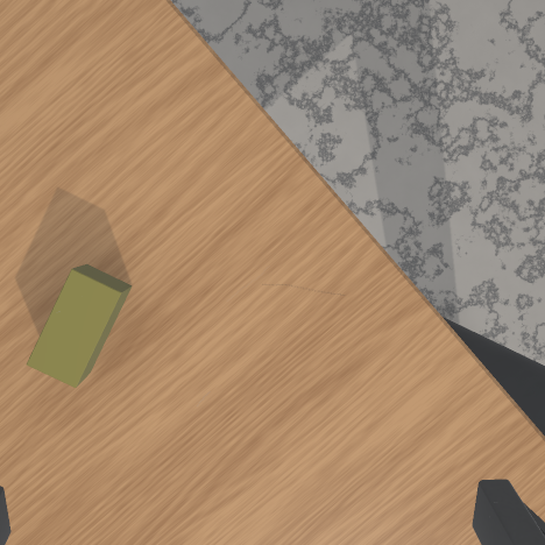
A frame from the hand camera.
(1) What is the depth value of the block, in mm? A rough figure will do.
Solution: ~261 mm
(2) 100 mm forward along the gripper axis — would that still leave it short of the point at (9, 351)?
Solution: yep
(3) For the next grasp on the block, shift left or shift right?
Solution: left
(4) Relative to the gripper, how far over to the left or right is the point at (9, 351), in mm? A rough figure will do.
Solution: left: 112 mm
